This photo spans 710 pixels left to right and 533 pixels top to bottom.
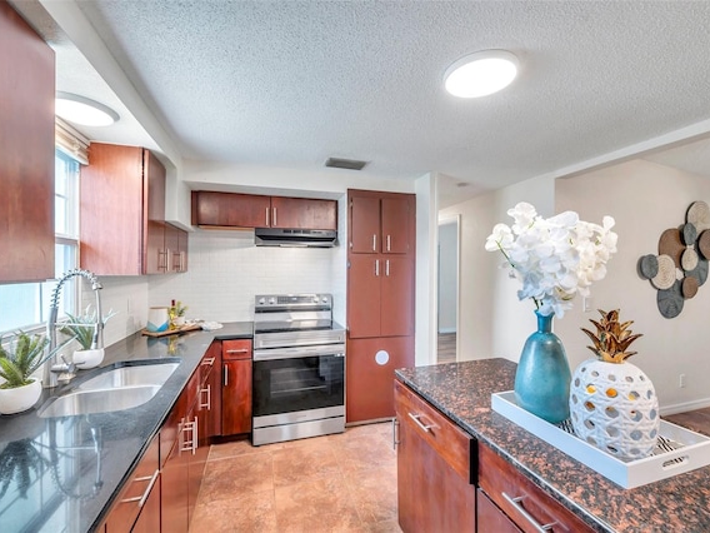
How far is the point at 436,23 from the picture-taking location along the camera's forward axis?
3.74 feet

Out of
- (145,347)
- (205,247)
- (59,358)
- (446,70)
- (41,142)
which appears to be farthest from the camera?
(205,247)

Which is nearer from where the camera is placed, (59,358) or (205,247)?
(59,358)

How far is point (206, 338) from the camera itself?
250 centimetres

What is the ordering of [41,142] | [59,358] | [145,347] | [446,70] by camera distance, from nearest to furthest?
[41,142], [446,70], [59,358], [145,347]

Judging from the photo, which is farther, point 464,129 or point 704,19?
point 464,129

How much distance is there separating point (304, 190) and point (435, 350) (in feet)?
6.13

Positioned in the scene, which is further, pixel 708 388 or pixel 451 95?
pixel 708 388

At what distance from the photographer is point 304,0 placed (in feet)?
3.44

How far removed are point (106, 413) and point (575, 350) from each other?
3.35 metres

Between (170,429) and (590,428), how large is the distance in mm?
1514

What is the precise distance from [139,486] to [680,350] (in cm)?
464

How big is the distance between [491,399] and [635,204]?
10.1 feet

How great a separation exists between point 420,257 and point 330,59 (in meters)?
2.03

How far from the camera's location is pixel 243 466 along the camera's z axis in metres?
2.38

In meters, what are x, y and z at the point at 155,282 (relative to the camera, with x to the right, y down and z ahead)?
(-1.82, 0.14, 2.97)

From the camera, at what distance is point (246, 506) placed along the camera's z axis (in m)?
1.98

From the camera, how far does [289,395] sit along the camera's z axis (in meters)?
2.72

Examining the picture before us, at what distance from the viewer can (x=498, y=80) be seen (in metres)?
1.43

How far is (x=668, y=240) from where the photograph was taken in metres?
3.24

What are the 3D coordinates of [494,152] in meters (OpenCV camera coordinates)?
(1.04, -0.85, 2.41)

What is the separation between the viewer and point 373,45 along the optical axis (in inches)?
49.6

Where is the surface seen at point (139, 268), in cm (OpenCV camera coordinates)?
(-130, 1, 196)
